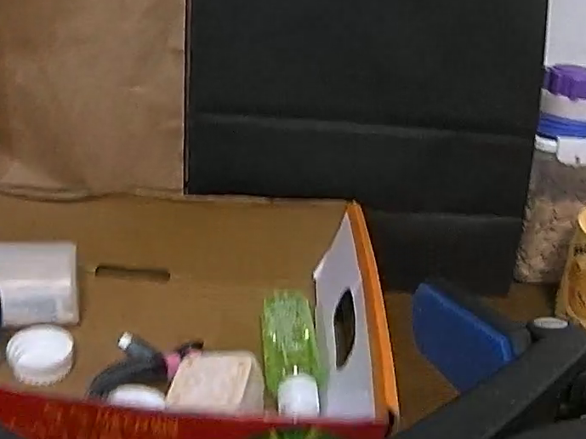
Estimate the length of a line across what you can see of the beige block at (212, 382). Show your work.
Actual size ≈ 4.6 cm
Edge pixels: (172, 382), (264, 382)
Size in pixels = 264 − 172 = 92 px
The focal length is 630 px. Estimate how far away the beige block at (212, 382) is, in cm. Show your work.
Distance = focal length × actual size / size in pixels = 630 × 4.6 / 92 = 31.5 cm
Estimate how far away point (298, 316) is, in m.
0.376
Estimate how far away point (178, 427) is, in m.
0.240
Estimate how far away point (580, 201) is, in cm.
41.9
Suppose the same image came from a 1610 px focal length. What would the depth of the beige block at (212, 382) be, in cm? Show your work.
Distance = focal length × actual size / size in pixels = 1610 × 4.6 / 92 = 80.5 cm
